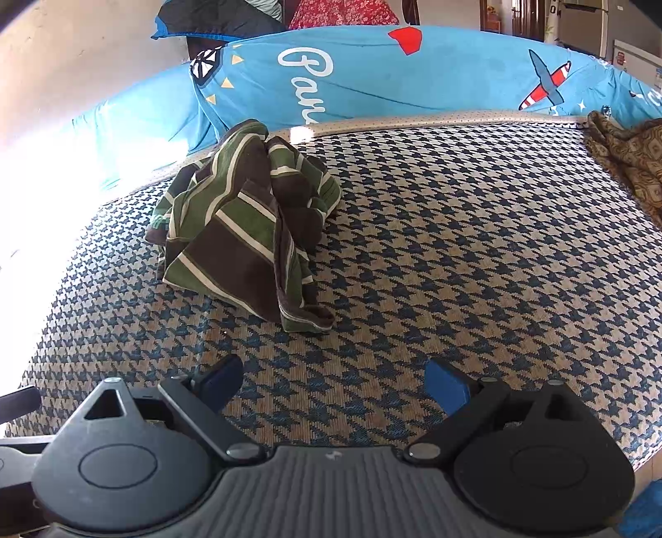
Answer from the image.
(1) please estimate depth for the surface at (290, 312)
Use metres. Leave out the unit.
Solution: 0.204
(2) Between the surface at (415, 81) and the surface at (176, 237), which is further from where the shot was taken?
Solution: surface at (415, 81)
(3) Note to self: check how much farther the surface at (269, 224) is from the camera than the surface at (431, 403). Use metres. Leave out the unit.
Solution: 0.062
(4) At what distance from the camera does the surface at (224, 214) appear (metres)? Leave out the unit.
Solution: 0.249
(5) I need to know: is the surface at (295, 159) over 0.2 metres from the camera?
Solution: yes
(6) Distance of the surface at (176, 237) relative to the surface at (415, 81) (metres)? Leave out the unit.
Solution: 0.439
